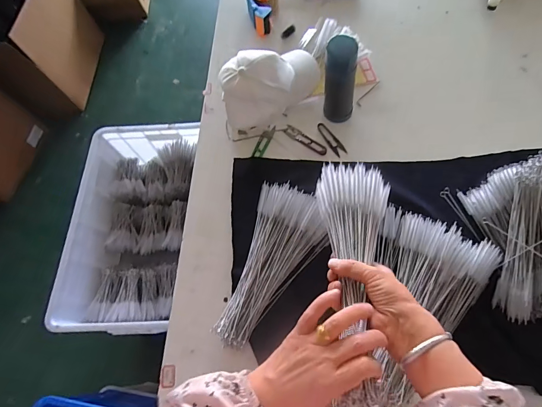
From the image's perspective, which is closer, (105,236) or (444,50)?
(444,50)

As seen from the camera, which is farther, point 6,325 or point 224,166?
point 6,325

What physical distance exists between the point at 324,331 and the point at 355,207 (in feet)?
0.60

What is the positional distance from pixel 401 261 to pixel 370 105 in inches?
15.67

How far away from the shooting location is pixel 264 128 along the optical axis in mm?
818

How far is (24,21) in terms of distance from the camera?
1.47 metres

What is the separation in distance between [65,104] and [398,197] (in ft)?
5.35

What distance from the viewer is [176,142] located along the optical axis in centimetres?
111.7

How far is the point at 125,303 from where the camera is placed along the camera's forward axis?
1029 mm

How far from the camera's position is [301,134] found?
2.611ft

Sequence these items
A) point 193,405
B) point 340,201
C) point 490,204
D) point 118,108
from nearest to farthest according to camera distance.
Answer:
point 193,405
point 340,201
point 490,204
point 118,108

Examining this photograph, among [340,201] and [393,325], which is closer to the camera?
[393,325]

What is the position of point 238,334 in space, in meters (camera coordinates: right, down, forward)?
(-0.056, 0.235, 0.624)

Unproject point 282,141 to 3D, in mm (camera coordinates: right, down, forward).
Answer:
(29, -143, 794)

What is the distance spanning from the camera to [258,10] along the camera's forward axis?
0.88 m

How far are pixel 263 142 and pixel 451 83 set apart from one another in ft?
1.65

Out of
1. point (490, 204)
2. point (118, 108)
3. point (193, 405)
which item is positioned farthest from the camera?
point (118, 108)

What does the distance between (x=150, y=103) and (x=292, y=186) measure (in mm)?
1396

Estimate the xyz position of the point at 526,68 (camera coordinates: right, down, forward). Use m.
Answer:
(0.638, -0.338, 0.792)

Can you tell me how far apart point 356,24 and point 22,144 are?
5.116 ft

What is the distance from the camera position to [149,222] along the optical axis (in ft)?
3.73

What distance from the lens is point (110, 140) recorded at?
115.7 cm

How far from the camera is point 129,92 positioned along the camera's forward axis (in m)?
1.84
